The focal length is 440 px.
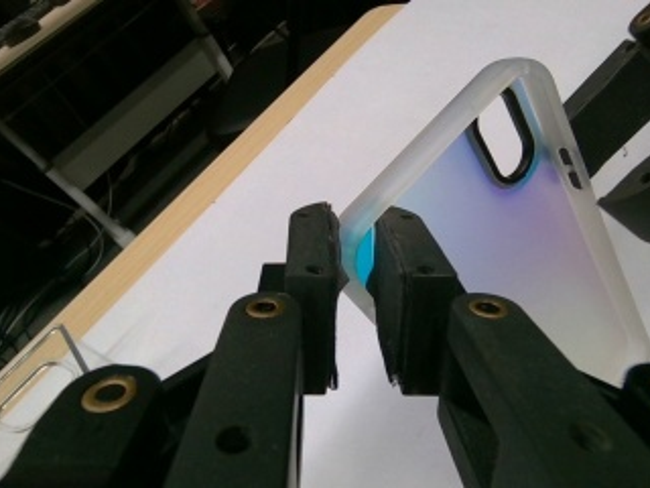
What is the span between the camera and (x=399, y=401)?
248 millimetres

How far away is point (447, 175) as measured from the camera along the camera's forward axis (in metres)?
0.107

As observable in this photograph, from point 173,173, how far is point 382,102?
1.545m

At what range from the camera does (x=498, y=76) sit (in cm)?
9.8

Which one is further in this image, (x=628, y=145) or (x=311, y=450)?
(x=628, y=145)

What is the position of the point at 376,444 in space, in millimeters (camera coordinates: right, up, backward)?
(28, -109, -238)

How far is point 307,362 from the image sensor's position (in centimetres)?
8.5

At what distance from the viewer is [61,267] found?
1.602 metres

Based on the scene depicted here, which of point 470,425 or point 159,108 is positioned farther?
point 159,108

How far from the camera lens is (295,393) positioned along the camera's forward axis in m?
0.058

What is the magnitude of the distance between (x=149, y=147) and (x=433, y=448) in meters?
2.069

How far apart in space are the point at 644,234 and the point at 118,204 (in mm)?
1957

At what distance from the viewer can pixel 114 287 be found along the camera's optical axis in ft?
1.486

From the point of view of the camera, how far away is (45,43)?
90.2 cm

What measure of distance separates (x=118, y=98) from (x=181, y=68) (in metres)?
0.290

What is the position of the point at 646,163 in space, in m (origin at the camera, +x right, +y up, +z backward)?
(0.082, 0.021, -0.112)

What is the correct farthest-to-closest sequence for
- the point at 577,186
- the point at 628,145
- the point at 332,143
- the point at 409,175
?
1. the point at 332,143
2. the point at 628,145
3. the point at 577,186
4. the point at 409,175

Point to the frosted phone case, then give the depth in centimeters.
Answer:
[545, 218], 12.6 centimeters
